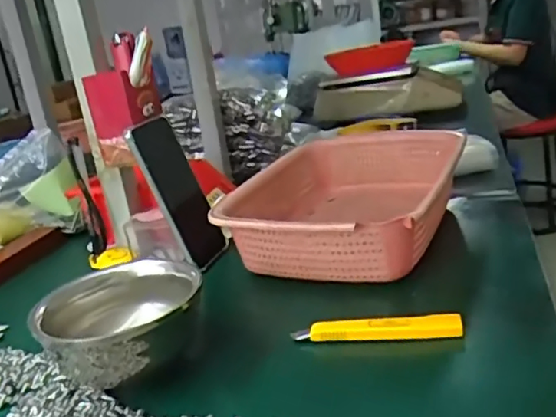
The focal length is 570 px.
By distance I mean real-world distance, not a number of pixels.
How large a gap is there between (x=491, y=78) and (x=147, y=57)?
2.14 metres

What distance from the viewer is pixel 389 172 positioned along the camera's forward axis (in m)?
0.73

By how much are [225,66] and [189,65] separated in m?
0.93

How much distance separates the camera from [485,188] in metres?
0.72

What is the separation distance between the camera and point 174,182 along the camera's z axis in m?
0.62

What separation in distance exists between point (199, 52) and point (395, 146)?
33.3 cm

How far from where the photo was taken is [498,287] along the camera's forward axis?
480mm

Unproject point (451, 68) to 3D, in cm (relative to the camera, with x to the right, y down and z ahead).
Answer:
(58.7, -47.4, 194.3)

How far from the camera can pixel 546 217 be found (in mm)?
2671

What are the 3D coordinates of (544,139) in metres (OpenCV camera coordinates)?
(1.236, -0.319, 2.664)

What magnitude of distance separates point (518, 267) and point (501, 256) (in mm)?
27

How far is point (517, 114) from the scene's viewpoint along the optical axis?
2.54 meters

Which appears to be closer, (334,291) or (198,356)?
(198,356)

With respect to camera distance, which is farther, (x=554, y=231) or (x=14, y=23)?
(x=554, y=231)

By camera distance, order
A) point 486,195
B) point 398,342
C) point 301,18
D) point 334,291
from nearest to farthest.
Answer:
point 398,342, point 334,291, point 486,195, point 301,18

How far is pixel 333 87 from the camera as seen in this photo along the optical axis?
1304 millimetres

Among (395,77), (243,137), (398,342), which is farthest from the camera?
(395,77)

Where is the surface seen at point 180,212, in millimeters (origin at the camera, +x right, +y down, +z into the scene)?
(-107, 5, 633)

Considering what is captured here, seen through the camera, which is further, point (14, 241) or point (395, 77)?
point (395, 77)

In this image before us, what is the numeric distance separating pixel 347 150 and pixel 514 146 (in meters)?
2.16

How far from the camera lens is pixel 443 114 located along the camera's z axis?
1.27 metres

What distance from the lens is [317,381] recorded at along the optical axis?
429mm

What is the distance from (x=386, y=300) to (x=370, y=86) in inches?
33.71
